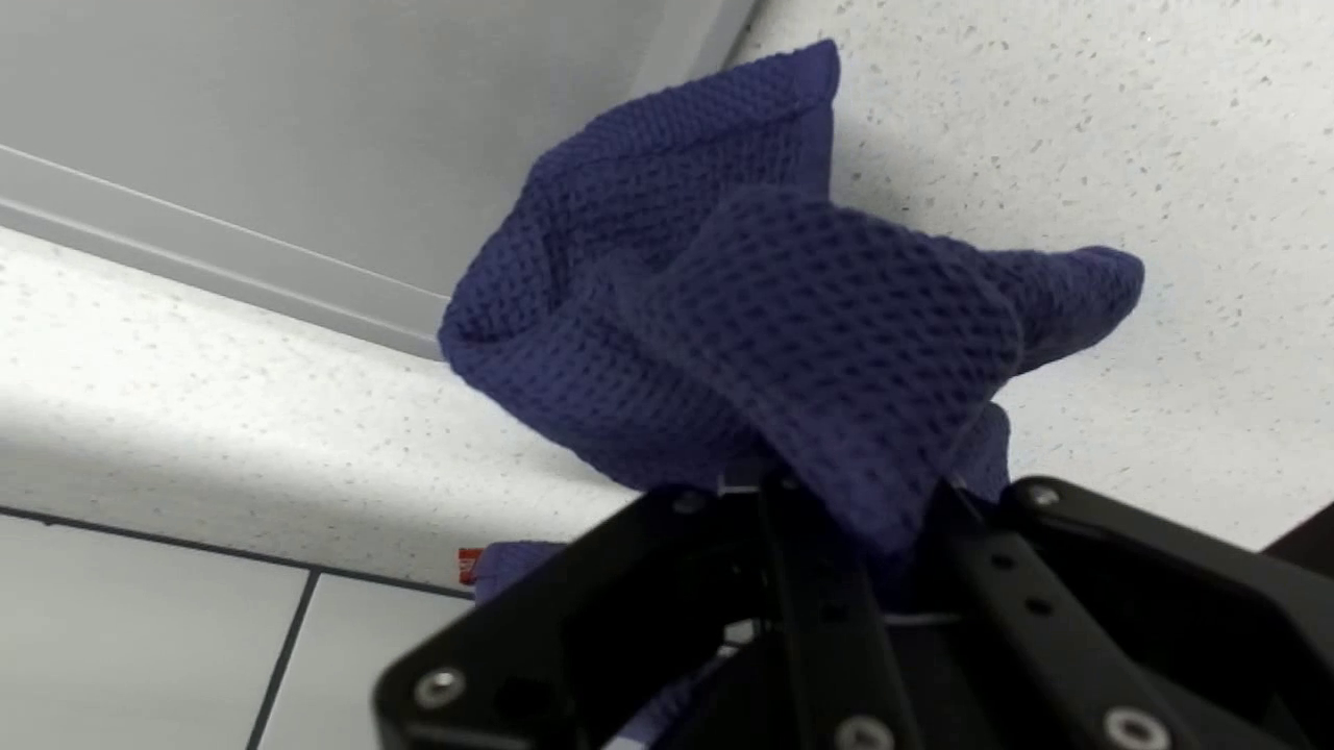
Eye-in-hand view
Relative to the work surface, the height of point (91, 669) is 0.067 m.
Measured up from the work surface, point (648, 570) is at 0.184 m.
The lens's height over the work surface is 0.248 m.
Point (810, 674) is 0.210 m above the work surface.
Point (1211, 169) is 0.000 m above the work surface.
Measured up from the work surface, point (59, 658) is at 0.064 m.
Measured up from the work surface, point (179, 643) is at 0.050 m.
